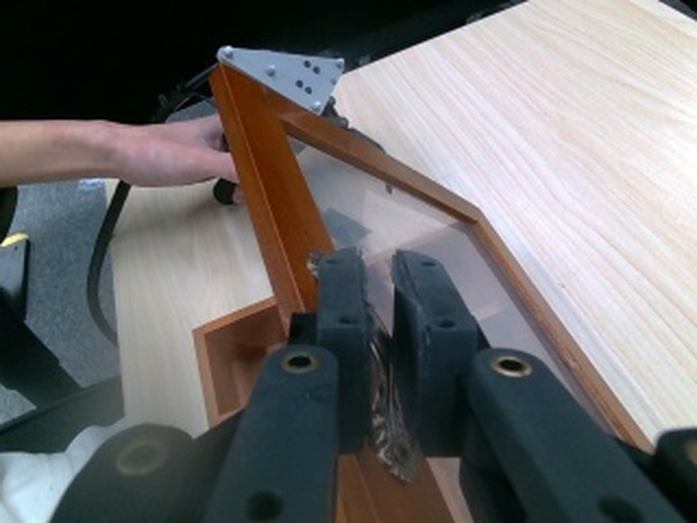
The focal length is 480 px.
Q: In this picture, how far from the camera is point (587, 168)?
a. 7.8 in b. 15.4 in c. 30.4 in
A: b. 15.4 in
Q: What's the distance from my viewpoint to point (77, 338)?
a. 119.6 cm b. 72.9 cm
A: a. 119.6 cm
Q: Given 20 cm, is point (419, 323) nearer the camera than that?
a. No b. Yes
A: b. Yes
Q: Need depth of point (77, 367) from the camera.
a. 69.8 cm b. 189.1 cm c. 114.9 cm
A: c. 114.9 cm
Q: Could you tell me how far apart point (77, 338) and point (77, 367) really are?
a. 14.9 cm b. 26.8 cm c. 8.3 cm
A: c. 8.3 cm
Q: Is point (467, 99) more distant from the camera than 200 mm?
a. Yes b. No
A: a. Yes
